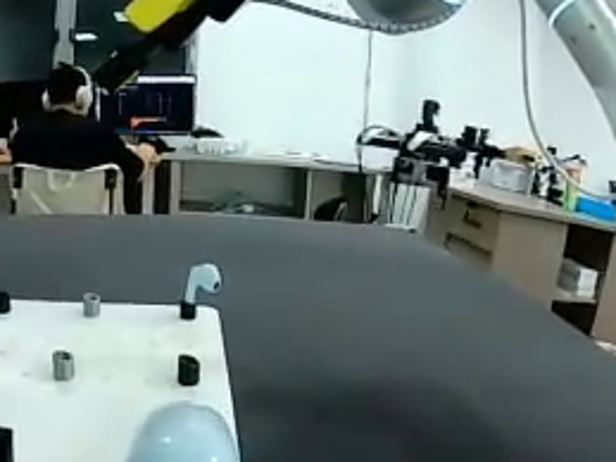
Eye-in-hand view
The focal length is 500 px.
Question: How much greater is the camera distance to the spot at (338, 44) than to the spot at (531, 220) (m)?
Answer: Approx. 1.07 meters.

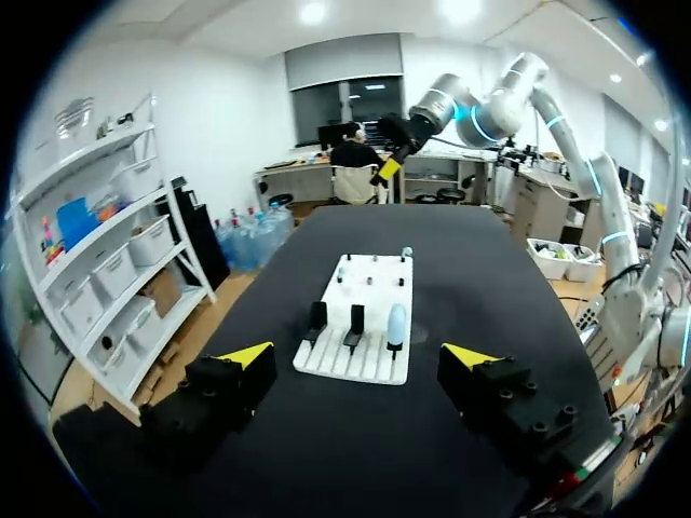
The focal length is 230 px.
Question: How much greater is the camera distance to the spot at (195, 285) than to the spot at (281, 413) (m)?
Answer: Approx. 1.36 meters.

